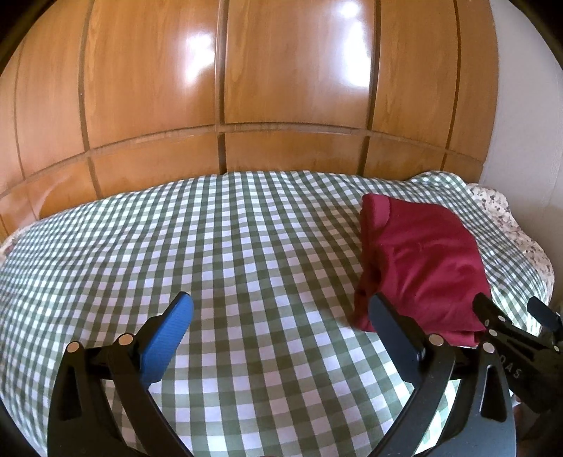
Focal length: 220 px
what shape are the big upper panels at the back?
They're roughly rectangular.
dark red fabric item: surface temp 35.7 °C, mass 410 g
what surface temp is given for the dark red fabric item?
Its surface temp is given as 35.7 °C.
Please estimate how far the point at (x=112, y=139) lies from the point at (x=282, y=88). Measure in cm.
45.2
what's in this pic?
A folded maroon cloth item sits on a checked green and white cover in front of glossy wooden panels, with black gripper fingers in the foreground.
